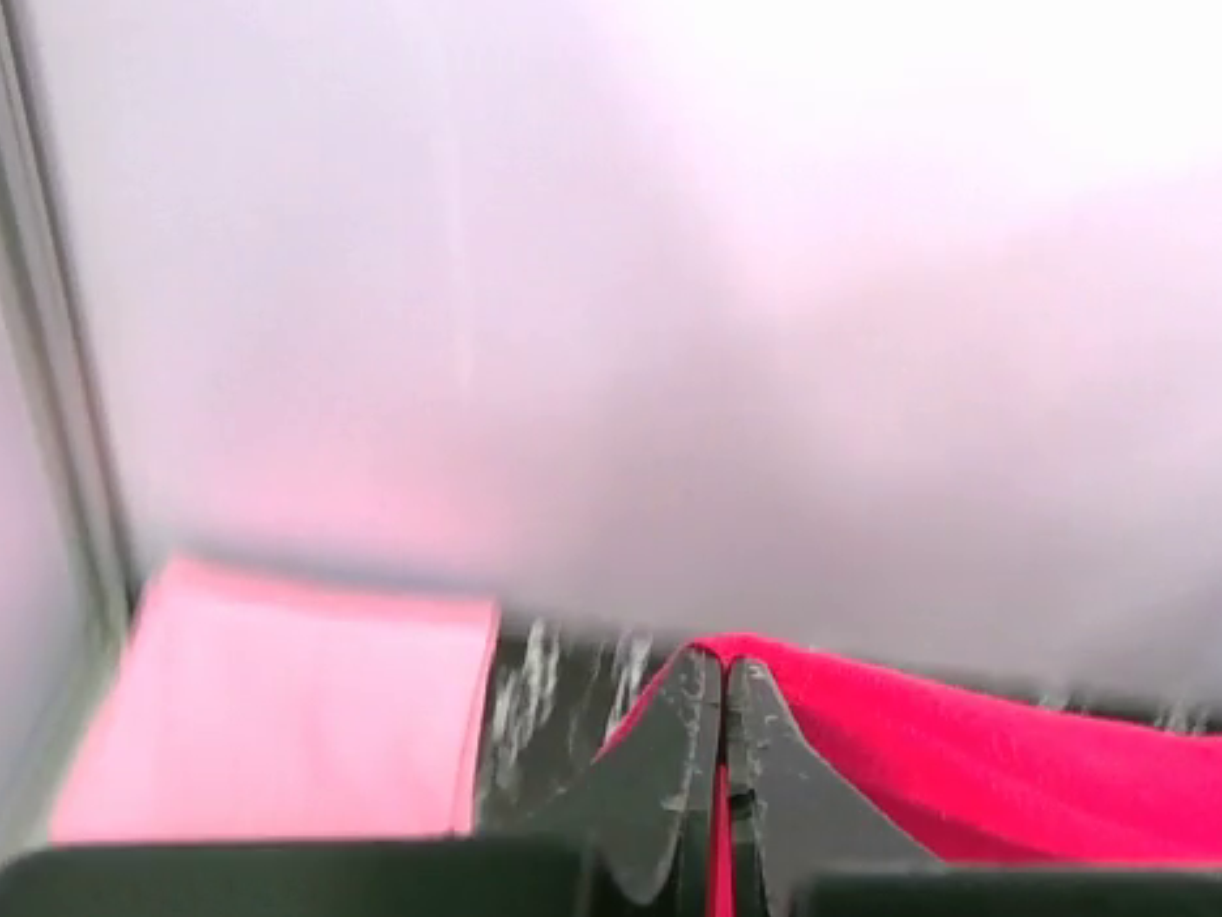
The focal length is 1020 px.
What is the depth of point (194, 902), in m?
0.034
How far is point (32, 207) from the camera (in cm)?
52.4
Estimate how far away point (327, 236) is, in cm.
56.8
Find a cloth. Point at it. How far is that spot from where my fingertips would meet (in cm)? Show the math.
Where the fingertips would meet: pixel (727, 680), depth ≈ 14.9 cm
Cloth: pixel (275, 709), depth ≈ 70.0 cm
Forward = object depth − fingertip depth = 70.0 − 14.9 = 55.1 cm
Right of the fingertips ≈ -31.9 cm
Down from the fingertips ≈ 9.2 cm
Total distance = √(forward² + right² + down²) = √(55.1² + (-31.9)² + 9.2²) = 64.3 cm
